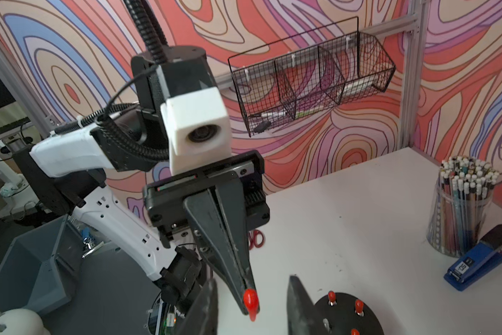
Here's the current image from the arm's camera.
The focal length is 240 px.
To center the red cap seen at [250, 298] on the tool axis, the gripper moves 0.3 cm left and 4.8 cm down.
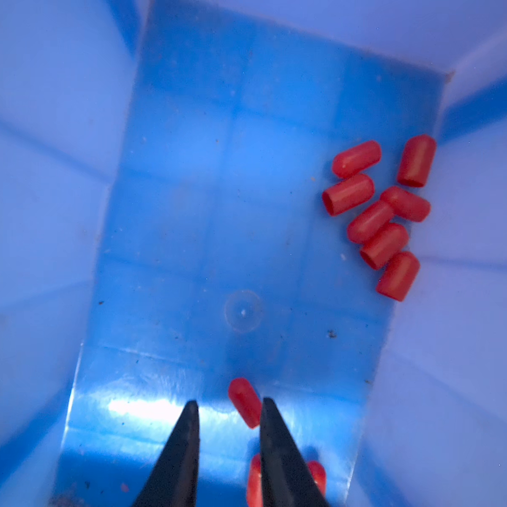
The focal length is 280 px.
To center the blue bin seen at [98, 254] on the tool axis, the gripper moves 5.7 cm left and 3.5 cm up.
